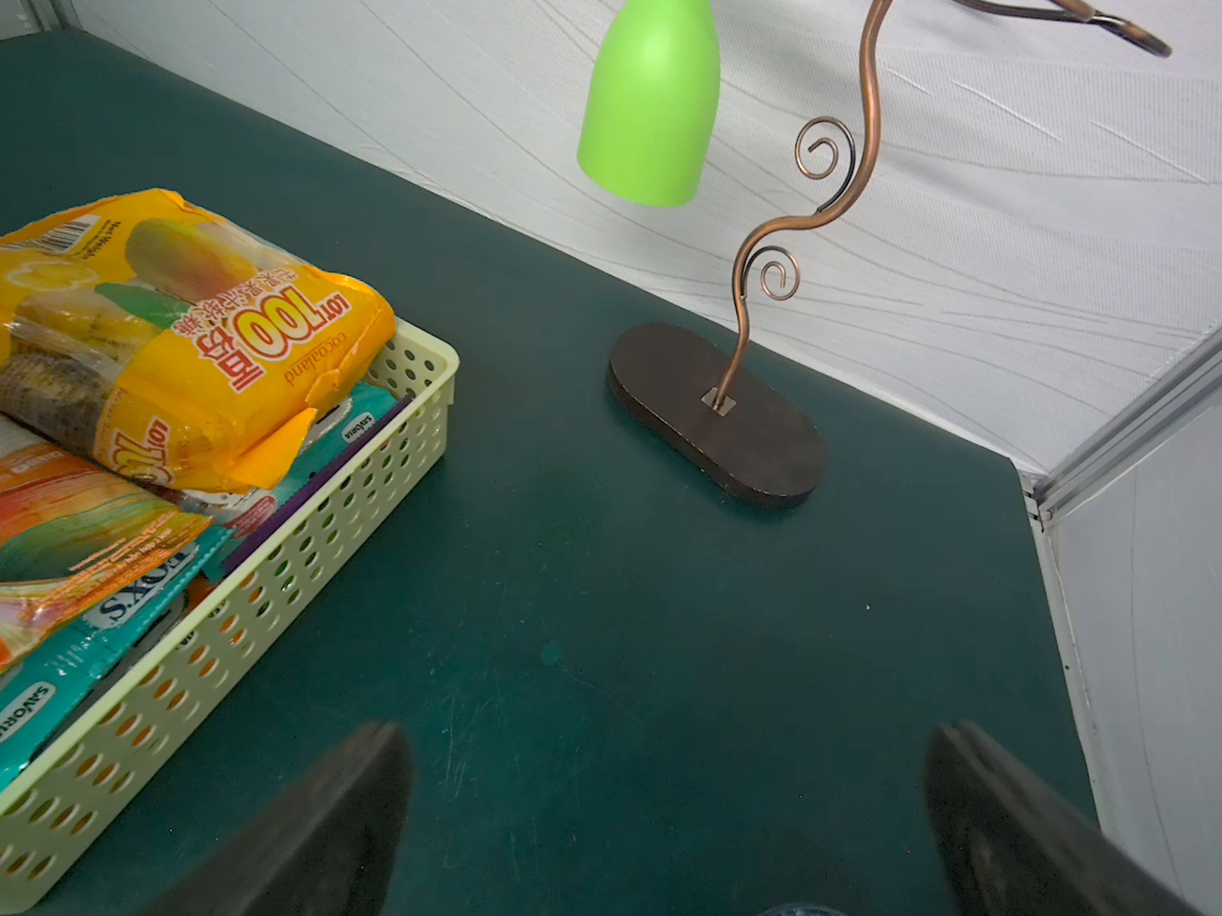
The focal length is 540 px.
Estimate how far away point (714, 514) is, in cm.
44.5
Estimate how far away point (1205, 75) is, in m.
0.386
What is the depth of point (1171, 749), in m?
0.428
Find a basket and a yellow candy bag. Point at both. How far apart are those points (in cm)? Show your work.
Basket: pixel (225, 638), depth ≈ 25.0 cm
Yellow candy bag: pixel (129, 323), depth ≈ 24.5 cm
Gap across the image ≈ 14.0 cm
Depth gap = 25.0 − 24.5 = 0.5 cm
Straight-line distance = √(gap across the image² + depth gap²) = √(14.0² + 0.5²) = 14.0 cm
